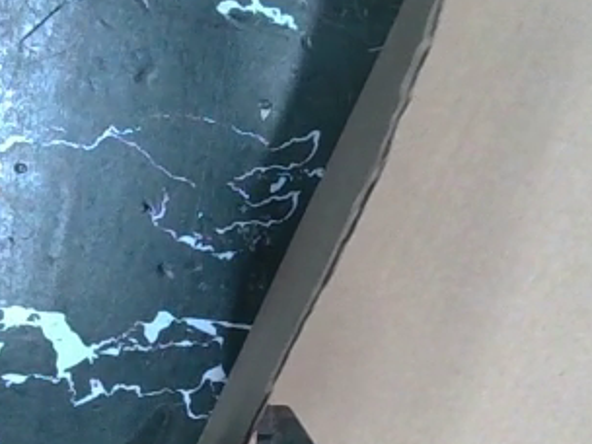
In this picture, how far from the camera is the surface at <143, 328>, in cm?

18 cm

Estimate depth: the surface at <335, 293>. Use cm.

18 cm

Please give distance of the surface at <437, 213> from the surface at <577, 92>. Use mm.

37 mm

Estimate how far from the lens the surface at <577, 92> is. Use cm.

18 cm

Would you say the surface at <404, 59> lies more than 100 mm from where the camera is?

Yes

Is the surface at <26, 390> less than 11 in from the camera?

Yes

